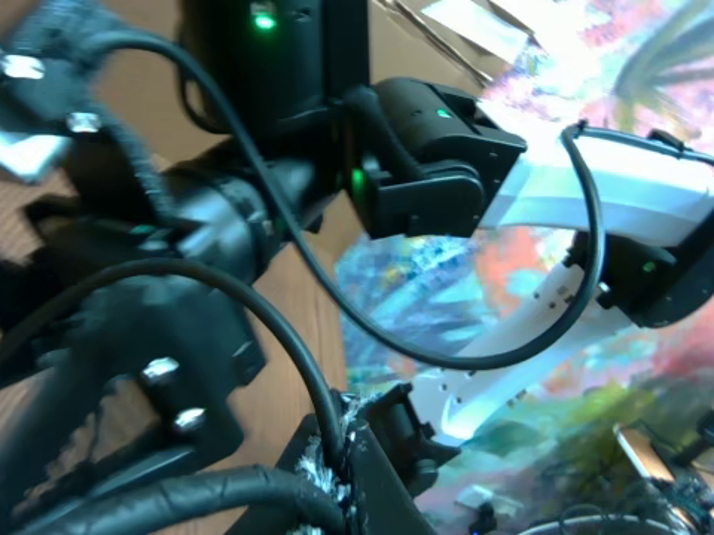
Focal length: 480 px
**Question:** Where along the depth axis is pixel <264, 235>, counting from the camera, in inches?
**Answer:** The camera is 7.8in from pixel <264, 235>.

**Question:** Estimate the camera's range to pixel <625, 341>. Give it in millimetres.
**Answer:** I'd say 1191mm.

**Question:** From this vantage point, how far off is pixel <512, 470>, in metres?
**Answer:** The depth is 1.433m.

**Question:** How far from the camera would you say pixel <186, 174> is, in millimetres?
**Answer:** Somewhere near 190mm.

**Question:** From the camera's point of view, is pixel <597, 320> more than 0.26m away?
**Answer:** yes

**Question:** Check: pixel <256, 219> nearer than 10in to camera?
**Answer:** yes

